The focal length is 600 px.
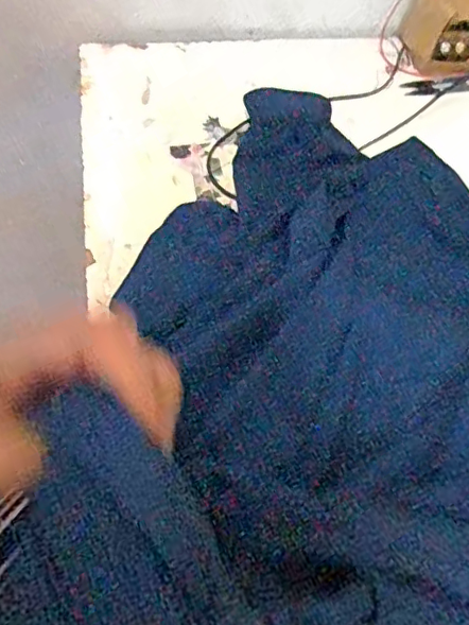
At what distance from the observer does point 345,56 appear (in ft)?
2.089

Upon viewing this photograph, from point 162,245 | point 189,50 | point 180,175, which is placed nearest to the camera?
point 162,245

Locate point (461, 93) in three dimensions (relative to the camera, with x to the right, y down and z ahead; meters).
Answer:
(0.244, -0.236, 0.618)

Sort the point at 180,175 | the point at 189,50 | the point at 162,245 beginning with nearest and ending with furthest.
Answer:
the point at 162,245, the point at 180,175, the point at 189,50

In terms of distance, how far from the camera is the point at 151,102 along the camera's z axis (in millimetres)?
580

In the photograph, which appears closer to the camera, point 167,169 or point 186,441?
point 186,441

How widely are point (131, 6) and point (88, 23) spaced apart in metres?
0.050

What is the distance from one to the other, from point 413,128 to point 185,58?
25.1cm

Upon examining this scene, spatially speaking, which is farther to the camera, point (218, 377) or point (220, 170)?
point (220, 170)

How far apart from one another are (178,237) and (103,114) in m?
0.193

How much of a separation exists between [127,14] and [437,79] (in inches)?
13.59

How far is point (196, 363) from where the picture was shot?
15.90 inches

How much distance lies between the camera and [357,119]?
587 millimetres

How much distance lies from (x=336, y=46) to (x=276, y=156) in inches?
9.00

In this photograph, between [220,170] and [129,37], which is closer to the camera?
[220,170]

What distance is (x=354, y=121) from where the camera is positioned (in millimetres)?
585

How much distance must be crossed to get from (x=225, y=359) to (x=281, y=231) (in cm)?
11.6

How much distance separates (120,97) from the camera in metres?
0.577

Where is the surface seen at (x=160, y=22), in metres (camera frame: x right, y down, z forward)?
(-0.082, -0.322, 0.623)

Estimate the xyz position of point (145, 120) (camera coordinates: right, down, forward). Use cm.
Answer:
(-8.7, -18.9, 56.4)

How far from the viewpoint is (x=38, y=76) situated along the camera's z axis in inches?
26.18

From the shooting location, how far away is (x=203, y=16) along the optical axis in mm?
632

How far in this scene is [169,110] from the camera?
1.885 feet
